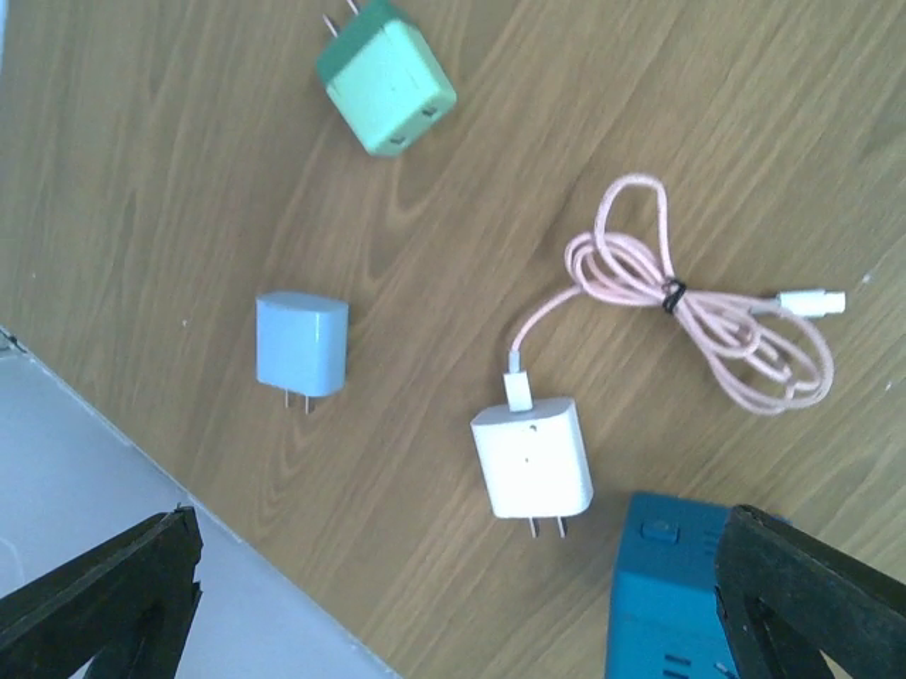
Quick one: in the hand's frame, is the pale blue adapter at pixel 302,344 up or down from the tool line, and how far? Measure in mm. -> 38 mm down.
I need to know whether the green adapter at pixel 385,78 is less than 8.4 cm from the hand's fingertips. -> No.
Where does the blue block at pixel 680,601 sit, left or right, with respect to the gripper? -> Right.
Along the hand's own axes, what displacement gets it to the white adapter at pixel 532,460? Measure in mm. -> 32 mm right, 65 mm down, 109 mm forward.
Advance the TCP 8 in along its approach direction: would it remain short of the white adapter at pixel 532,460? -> No.
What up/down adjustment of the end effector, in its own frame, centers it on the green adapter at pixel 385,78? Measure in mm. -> 73 mm up.
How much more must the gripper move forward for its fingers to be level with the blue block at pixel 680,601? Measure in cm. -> About 5.2 cm.
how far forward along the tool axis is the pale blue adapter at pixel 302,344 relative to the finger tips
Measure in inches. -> About 6.3 in.
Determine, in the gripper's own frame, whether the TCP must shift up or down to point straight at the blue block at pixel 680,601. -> Down.
